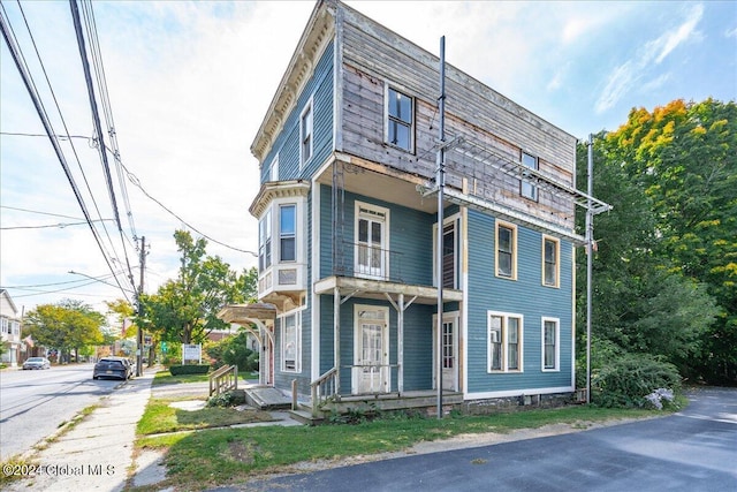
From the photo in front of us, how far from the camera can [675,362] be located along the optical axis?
885 inches

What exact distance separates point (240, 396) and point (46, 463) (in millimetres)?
6706

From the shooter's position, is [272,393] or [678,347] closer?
[272,393]

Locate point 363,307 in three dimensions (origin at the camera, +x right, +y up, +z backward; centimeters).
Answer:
(-15, -173, -1186)

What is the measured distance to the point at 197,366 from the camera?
2828 centimetres

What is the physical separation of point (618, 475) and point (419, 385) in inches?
267

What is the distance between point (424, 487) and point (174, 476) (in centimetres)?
344

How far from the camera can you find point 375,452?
277 inches

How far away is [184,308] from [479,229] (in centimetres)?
2434

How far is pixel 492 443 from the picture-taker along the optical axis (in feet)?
26.4

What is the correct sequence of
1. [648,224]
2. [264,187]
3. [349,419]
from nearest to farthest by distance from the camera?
[349,419] → [264,187] → [648,224]

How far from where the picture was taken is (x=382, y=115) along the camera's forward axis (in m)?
11.6

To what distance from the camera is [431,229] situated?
1373 cm

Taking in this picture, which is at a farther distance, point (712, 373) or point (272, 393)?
point (712, 373)

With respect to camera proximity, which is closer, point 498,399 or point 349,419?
point 349,419

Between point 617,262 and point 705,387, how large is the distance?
813 cm

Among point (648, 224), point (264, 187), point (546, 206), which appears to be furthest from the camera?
point (648, 224)

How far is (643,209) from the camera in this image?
2011cm

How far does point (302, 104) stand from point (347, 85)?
2.93m

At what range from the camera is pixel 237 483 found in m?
5.53

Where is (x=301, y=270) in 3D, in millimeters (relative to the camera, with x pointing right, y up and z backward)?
(-1865, -670, -11609)

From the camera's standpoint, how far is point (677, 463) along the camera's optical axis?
683cm

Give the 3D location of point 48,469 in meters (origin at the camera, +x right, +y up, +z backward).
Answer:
(-4.99, -3.49, -6.55)
